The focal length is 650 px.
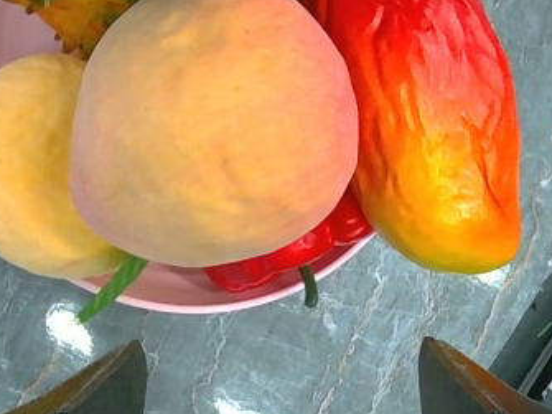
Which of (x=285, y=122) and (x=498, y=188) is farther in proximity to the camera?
(x=498, y=188)

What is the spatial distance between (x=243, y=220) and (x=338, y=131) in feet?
0.103

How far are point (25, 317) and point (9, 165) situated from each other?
0.099m

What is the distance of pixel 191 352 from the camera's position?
0.937 feet

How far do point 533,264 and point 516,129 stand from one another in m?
0.146

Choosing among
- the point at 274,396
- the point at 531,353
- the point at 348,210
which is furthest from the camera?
the point at 531,353

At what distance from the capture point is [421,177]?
187 mm

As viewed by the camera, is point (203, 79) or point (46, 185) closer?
point (203, 79)

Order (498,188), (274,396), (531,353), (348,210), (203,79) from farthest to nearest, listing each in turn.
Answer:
(531,353), (274,396), (348,210), (498,188), (203,79)

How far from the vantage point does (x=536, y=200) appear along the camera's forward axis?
0.322 meters

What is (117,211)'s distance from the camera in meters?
0.156

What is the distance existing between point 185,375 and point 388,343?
0.097 meters

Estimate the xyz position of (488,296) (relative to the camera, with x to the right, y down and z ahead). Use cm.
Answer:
(10.6, 4.4, 31.7)

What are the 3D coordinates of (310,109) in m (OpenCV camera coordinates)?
(0.008, -0.022, 0.150)

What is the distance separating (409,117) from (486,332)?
175mm

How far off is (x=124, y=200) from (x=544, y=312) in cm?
27.1

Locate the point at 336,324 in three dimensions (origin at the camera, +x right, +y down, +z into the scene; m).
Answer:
(0.029, 0.055, 0.300)

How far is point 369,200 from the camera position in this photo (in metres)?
0.200

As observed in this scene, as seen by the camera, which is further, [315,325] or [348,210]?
[315,325]

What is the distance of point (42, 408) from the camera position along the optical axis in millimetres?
100

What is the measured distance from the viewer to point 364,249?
30.3cm

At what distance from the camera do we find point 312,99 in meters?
0.150

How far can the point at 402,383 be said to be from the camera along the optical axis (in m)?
0.308
